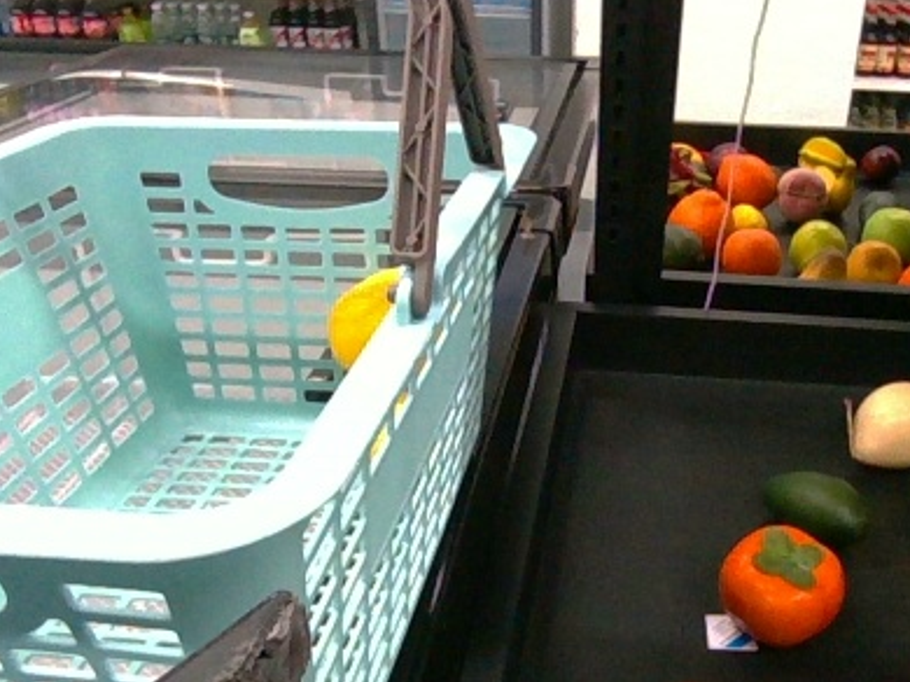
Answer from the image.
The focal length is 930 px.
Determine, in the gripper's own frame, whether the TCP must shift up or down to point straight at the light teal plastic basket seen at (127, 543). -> down
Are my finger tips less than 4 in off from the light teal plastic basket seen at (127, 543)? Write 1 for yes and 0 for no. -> 0
